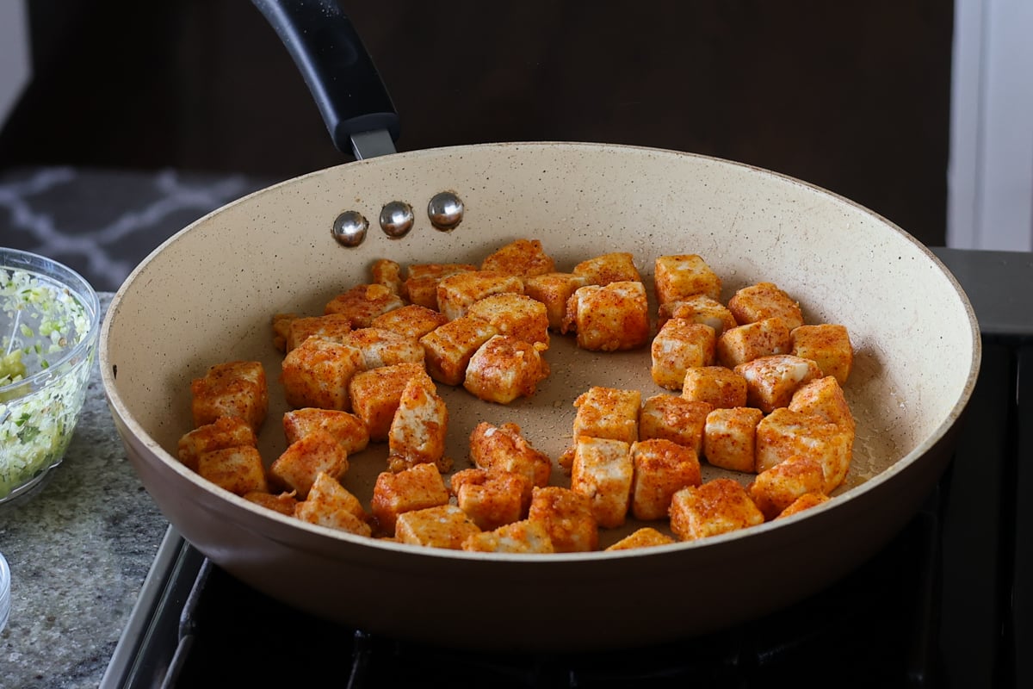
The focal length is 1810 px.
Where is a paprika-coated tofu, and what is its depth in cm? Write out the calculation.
Pixel: (712, 509)
Edge pixels: (671, 516), (754, 504)
Span in the image = √((754 − 671)² + (516 − 504)²) = 84 px
Actual span ≈ 2.8 cm
Distance = focal length × actual span ÷ span in the image = 1810 × 2.8 ÷ 84 = 60.3 cm
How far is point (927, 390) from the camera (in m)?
0.668
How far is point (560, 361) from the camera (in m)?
0.722
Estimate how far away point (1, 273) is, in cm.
70.9
